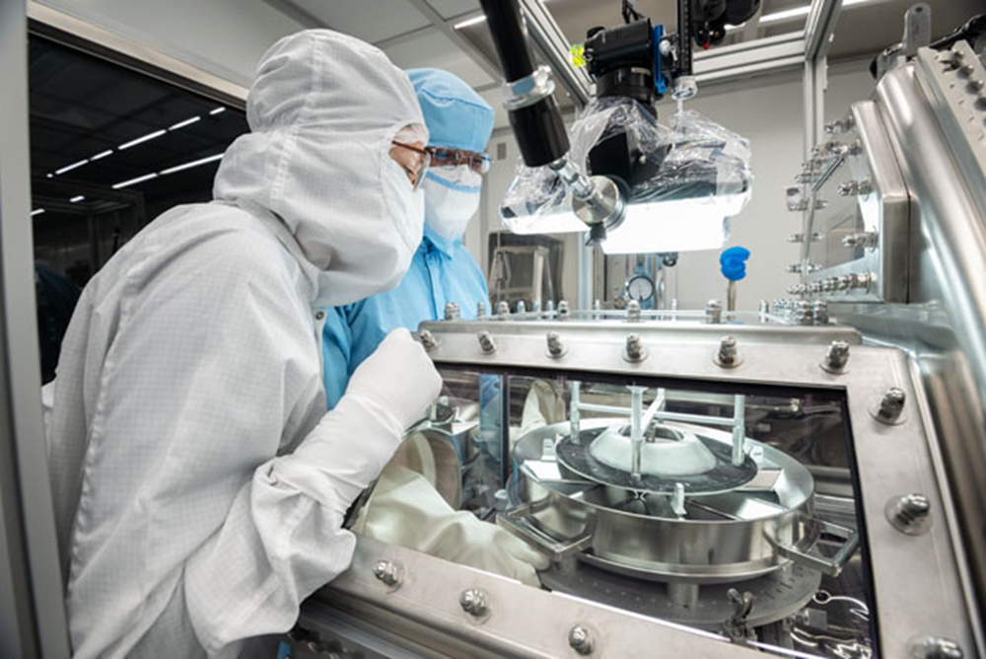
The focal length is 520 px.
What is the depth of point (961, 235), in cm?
46.1
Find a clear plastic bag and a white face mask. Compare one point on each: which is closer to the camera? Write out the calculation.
Clear plastic bag: at (638, 166), depth: about 76.4 cm
White face mask: at (451, 199), depth: about 113.4 cm
Comparison: 76.4 < 113.4
Answer: clear plastic bag
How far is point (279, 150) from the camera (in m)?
0.666
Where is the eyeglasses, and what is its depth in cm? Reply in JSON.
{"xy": [460, 159], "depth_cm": 110.4}
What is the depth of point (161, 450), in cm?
52.9
